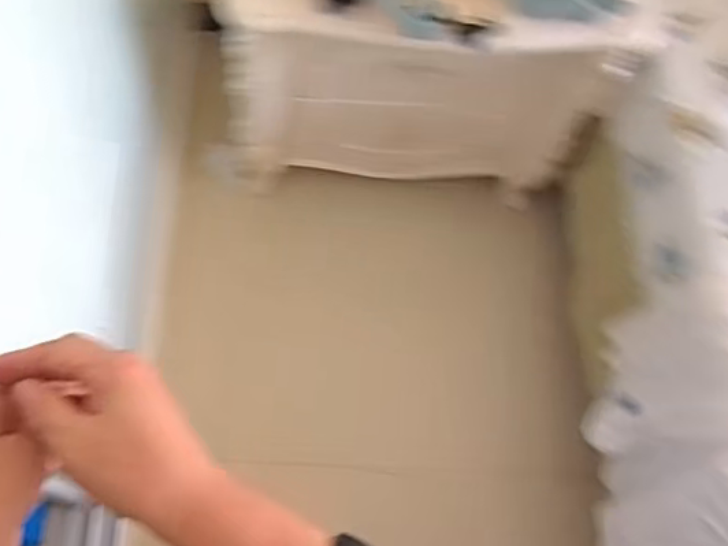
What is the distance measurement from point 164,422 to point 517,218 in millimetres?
1233

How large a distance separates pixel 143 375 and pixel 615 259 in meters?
0.99

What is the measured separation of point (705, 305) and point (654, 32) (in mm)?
361

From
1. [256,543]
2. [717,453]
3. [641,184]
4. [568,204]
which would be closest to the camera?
[256,543]

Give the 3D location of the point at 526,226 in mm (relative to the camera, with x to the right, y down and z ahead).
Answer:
(305, -91, 1515)

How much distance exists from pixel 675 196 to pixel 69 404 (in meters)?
0.94

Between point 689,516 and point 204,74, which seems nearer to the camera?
point 689,516

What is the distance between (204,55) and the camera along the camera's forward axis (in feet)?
4.49

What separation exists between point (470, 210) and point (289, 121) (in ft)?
1.37

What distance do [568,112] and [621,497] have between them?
55.9 centimetres

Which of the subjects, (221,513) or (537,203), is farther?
(537,203)

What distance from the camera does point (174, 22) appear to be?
1.31m

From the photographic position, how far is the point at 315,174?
58.81 inches

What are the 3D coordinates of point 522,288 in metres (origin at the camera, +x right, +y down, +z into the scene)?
(0.309, 0.028, 1.583)

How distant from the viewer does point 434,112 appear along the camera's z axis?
1.31 meters

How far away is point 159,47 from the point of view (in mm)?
1304

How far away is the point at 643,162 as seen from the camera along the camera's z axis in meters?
1.15

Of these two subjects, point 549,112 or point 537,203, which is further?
point 537,203

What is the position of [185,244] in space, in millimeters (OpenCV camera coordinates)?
(-354, -58, 1498)

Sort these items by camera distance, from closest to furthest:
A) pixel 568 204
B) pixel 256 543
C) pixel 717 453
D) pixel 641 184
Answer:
pixel 256 543, pixel 717 453, pixel 641 184, pixel 568 204

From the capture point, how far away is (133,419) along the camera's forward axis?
0.35 meters

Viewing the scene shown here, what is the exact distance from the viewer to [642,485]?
104.9 centimetres

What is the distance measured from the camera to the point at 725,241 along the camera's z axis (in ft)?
3.24
